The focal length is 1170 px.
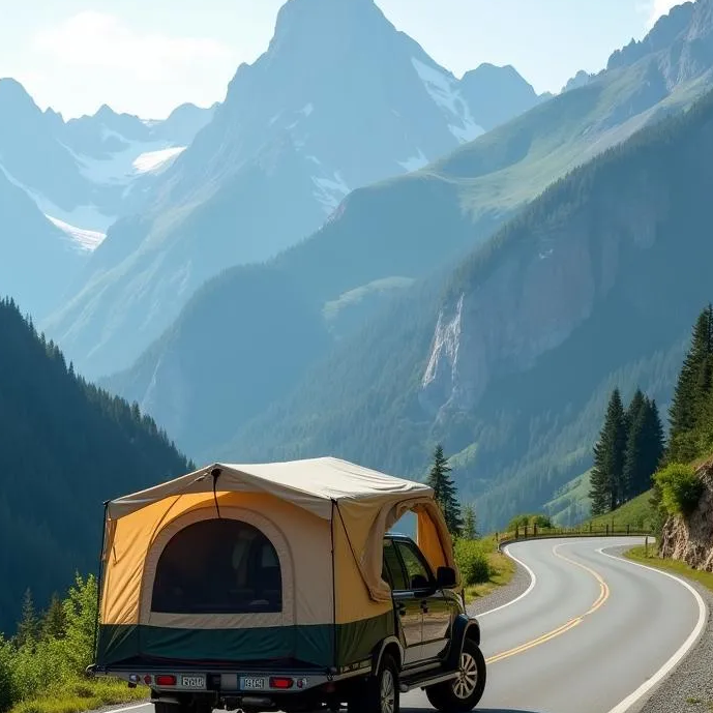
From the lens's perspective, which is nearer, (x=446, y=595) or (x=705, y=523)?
(x=446, y=595)

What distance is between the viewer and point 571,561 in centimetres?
5979

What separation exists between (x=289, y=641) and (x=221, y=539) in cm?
156

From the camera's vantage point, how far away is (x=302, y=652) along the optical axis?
1137cm

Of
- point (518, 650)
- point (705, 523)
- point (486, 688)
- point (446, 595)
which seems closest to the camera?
point (446, 595)

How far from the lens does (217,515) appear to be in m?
12.2

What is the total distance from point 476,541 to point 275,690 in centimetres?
6655

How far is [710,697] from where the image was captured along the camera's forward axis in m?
15.2

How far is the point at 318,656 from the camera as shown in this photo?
1129 centimetres

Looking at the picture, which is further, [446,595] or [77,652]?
[77,652]

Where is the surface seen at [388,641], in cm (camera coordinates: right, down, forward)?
(34, 302, 1233)

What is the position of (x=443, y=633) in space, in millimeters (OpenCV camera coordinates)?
(1063, 3393, 14217)

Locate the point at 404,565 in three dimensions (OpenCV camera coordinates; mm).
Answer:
(554, 2438, 13578)

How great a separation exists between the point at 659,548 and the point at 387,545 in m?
53.9

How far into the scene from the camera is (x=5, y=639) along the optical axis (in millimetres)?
17119

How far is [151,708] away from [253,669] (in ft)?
15.3

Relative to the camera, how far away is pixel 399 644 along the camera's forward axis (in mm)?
12591

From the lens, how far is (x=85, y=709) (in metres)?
15.5

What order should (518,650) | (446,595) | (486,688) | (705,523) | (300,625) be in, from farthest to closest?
(705,523)
(518,650)
(486,688)
(446,595)
(300,625)

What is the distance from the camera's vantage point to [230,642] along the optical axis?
463 inches

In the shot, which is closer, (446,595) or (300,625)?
(300,625)

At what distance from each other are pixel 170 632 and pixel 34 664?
251 inches

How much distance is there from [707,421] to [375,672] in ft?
208
